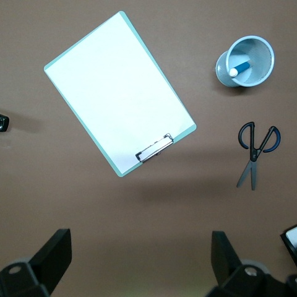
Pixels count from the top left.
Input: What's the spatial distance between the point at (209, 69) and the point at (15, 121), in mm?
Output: 470 millimeters
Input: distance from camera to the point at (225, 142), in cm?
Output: 55.4 centimeters
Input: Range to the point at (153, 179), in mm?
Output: 581 millimeters
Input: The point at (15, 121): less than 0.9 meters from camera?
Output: yep
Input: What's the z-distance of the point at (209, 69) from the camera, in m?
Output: 0.531 meters
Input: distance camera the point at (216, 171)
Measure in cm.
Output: 56.7 centimeters
